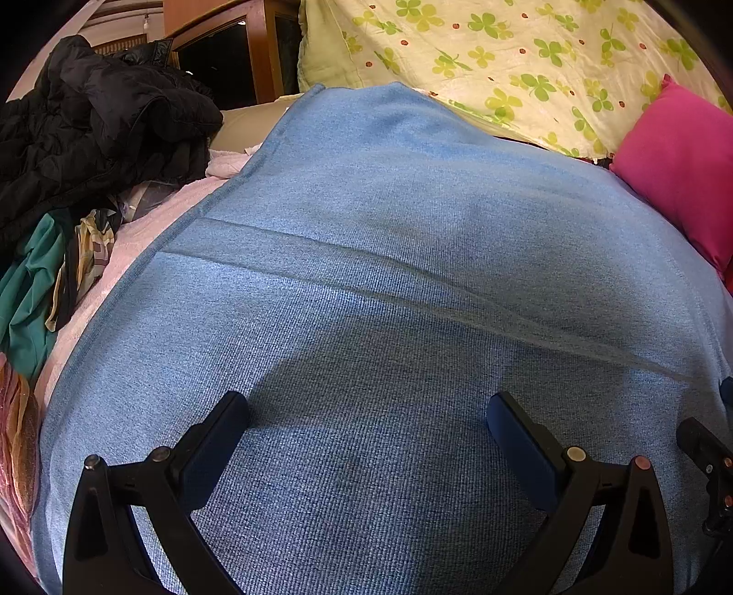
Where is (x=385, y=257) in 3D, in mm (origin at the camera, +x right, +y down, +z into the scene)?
(12, -34, 165)

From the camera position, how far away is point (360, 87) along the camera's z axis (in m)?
0.613

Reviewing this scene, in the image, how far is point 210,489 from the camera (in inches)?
2.60

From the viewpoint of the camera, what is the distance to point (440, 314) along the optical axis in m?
0.138

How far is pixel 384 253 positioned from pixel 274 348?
86 mm

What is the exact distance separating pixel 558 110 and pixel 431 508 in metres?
0.847

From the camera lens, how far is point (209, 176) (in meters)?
0.361

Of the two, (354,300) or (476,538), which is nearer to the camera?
(476,538)

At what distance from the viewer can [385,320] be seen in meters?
0.135

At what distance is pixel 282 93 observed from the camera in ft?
1.893

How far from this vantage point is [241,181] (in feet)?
0.956

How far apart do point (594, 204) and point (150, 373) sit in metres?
0.423

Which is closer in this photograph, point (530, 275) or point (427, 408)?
point (427, 408)

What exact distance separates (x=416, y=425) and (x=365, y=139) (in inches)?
14.87

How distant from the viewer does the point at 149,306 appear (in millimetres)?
152

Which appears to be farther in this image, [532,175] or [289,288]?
[532,175]

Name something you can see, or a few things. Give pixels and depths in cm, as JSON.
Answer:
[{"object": "wide blue blanket", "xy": [390, 275], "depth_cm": 15.4}]

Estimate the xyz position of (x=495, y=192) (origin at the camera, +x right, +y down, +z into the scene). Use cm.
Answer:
(12.3, -11.7, 23.0)
